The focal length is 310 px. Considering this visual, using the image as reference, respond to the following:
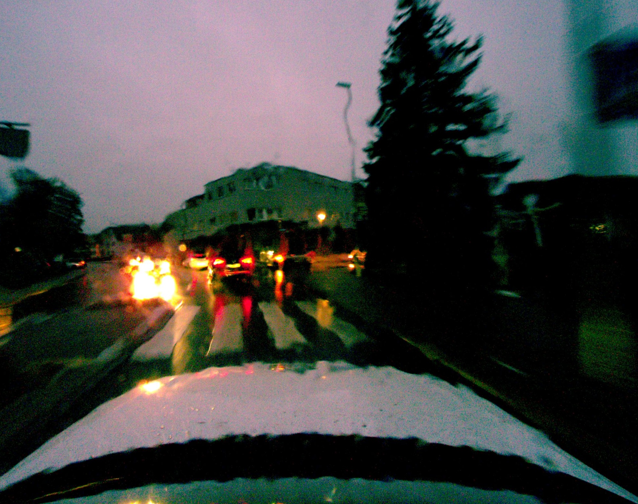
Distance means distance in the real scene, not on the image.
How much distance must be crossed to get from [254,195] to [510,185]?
983 inches

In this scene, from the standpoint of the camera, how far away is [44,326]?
5996mm

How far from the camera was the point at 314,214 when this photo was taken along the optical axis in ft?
128

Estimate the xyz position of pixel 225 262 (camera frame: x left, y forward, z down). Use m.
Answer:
(4.12, 13.11, 0.42)

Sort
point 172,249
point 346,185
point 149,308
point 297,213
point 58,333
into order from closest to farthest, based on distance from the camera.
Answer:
point 58,333 → point 149,308 → point 297,213 → point 346,185 → point 172,249

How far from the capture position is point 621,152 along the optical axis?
341cm

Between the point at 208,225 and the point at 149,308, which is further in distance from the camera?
the point at 208,225

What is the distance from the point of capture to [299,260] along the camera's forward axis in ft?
87.4

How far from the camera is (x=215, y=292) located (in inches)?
504

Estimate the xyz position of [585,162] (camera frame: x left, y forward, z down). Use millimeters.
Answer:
(-2551, 3262, -860)

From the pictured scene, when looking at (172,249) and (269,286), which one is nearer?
(269,286)

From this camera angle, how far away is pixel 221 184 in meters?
37.5

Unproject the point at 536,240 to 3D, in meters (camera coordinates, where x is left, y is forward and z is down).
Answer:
(-19.87, 30.78, -1.11)

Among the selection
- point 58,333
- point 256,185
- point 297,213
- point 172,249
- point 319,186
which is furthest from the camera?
point 172,249

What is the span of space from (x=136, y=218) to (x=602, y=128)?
9552 millimetres

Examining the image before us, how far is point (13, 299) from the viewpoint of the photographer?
38.1ft

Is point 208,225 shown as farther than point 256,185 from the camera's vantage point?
Yes

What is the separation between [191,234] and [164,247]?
1637 cm

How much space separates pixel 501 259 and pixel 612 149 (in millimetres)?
6463

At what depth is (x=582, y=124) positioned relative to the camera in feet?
10.8

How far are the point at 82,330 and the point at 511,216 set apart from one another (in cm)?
3525

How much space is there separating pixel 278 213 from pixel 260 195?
2.85 meters

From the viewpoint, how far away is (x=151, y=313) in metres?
7.04
